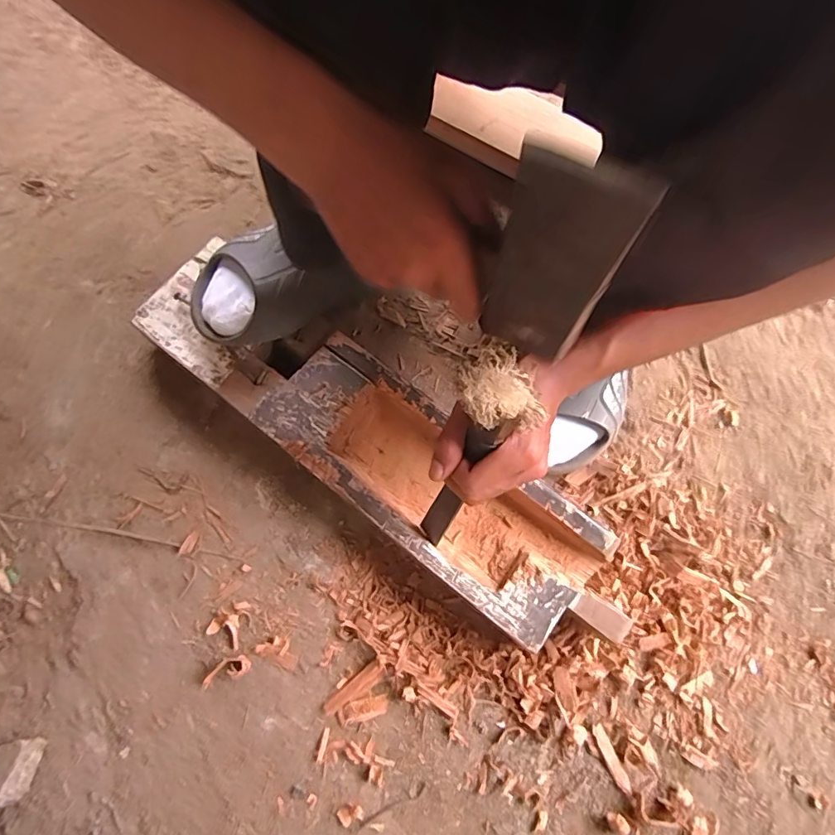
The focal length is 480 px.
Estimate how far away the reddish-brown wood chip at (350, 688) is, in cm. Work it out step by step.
Opposite edges: (325, 714), (383, 665)
True span: about 7.5 cm
Apparent span = sqrt((383 - 325)^2 + (714 - 665)^2) = 76 px
Distance from the camera = focal length * true span / apparent span = 480 * 7.5 / 76 = 47.4 cm
